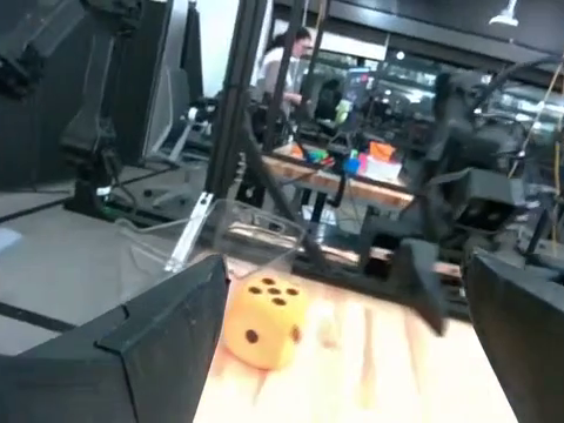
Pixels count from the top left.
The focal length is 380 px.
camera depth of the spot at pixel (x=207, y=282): 9.2 cm
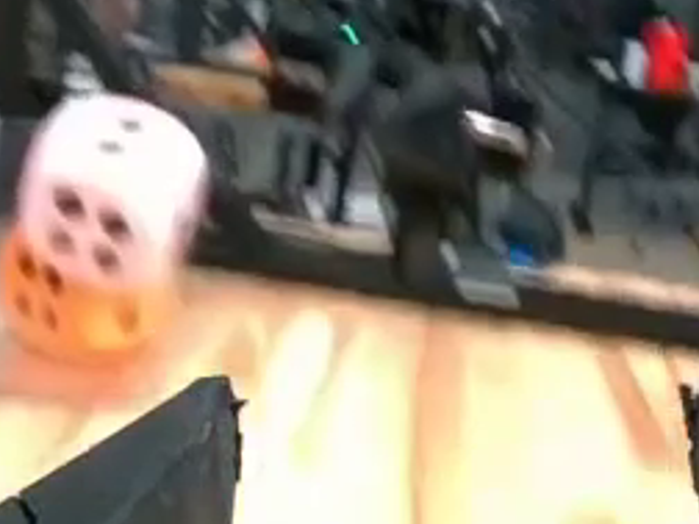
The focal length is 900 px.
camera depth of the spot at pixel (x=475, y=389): 62.7 cm
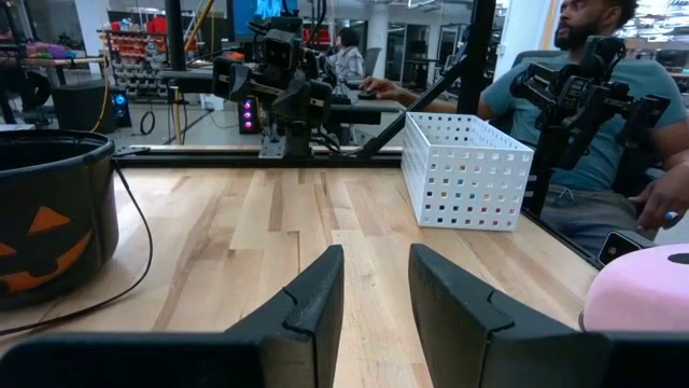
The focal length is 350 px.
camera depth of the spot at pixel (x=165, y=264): 39.9 cm
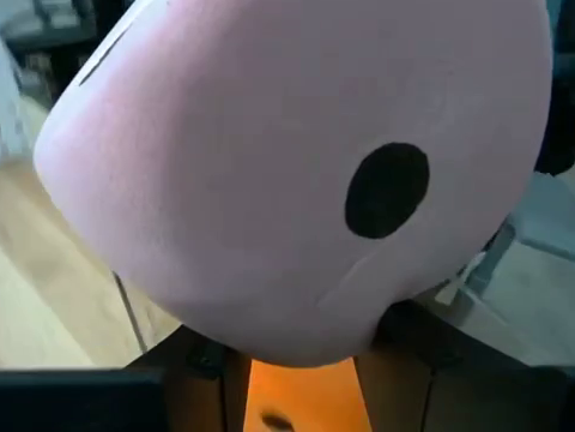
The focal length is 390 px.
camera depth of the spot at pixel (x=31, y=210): 35.8 cm
